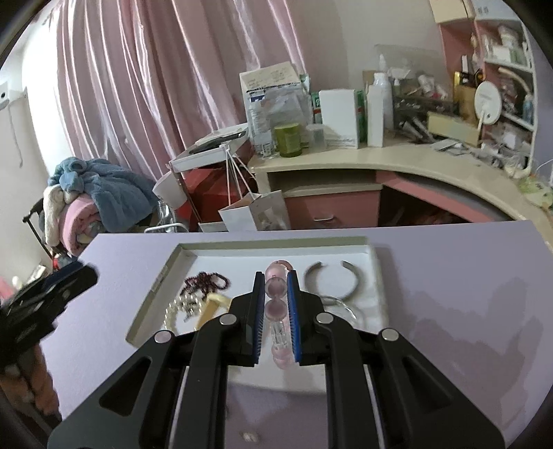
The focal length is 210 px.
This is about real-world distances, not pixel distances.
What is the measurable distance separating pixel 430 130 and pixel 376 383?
824 millimetres

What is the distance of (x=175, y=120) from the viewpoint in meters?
0.837

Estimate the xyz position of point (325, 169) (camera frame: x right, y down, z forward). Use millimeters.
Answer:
(159, -176, 659)

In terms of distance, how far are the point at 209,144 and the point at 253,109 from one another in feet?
0.612

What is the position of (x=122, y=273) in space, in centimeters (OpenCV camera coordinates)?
(-30.6, 9.8, 33.8)

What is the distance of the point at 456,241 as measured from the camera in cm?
23.5

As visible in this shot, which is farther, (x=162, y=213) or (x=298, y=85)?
(x=162, y=213)

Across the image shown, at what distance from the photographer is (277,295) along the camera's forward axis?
11.5cm

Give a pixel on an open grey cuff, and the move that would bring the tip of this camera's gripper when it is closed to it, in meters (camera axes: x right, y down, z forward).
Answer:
[330, 280], offset (0.065, 0.031, 0.118)

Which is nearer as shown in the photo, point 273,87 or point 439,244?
point 439,244

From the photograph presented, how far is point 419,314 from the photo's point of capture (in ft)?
0.592

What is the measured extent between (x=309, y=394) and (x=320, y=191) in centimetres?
55.5

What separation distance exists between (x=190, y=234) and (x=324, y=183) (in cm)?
42.2

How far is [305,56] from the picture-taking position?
622mm

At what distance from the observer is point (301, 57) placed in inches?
24.84

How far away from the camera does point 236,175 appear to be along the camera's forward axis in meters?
0.607

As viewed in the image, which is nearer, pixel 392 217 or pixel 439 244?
pixel 439 244

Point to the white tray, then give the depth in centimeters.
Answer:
(375, 263), 23.3 centimeters

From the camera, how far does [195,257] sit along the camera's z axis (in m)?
0.331
